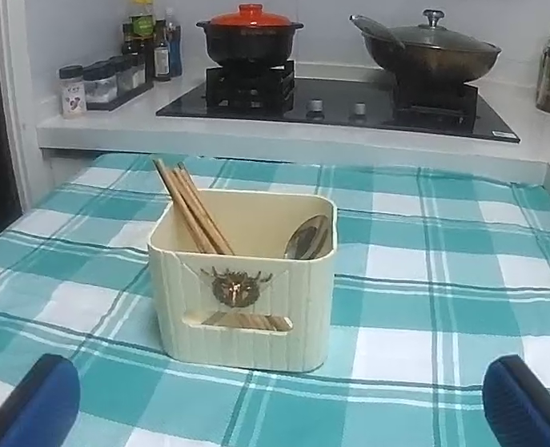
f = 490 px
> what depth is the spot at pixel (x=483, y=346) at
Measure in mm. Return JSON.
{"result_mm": 462}
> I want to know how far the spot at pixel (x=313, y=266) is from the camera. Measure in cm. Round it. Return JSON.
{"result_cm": 39}
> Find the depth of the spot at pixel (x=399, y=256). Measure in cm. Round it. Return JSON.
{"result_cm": 62}
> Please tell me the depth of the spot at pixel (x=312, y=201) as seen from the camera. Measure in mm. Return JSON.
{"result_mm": 492}
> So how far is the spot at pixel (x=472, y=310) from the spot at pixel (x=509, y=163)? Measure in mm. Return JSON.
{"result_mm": 406}
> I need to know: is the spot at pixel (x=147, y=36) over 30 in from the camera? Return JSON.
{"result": true}
